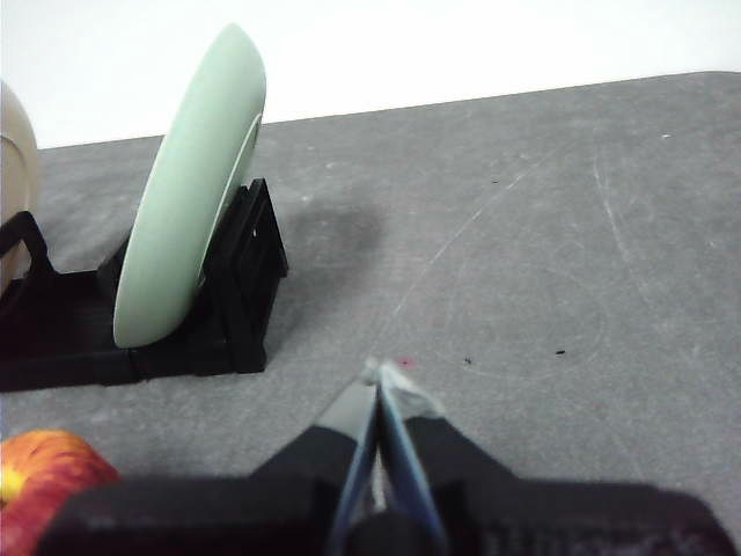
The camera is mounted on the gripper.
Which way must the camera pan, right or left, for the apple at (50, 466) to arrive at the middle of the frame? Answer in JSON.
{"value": "left"}
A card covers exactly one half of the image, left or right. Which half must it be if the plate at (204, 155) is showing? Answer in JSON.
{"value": "right"}
